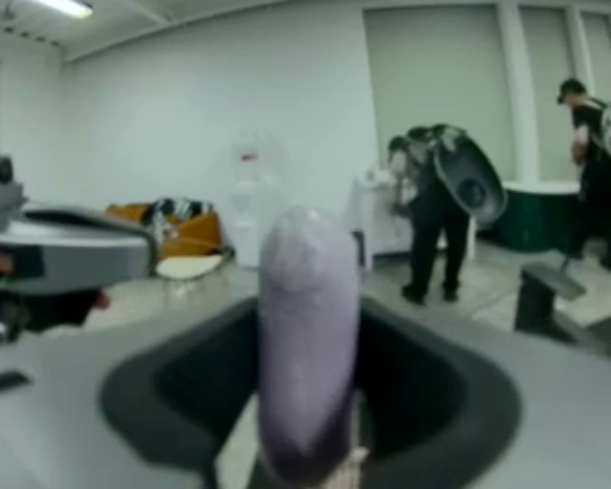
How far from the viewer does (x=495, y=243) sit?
2.469 meters

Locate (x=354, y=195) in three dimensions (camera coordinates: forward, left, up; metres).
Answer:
(2.725, -0.493, 0.479)

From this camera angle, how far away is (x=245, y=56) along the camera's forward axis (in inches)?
93.07

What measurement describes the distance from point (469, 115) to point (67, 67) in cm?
520.4

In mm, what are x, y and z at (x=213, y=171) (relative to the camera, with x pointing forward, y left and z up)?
(2860, 1005, 761)

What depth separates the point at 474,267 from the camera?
85.42 inches

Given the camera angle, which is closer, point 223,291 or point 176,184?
point 223,291

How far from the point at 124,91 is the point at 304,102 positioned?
2.282 meters

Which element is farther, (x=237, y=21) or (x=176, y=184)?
(x=176, y=184)

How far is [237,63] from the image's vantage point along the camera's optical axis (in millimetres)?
2401

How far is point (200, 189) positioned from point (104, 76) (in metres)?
2.041

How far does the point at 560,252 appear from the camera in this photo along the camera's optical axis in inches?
80.26

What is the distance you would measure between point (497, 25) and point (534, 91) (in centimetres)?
84.2

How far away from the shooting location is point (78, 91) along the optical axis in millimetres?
2767

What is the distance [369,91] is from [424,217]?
1496 millimetres

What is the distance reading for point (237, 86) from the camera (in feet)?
8.150

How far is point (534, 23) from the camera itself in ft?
6.073

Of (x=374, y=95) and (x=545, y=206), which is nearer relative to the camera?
(x=545, y=206)

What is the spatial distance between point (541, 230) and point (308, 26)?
2.947 meters

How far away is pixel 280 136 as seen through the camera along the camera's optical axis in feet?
8.560

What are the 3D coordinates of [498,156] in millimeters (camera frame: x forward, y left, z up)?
(2488, -2072, 826)
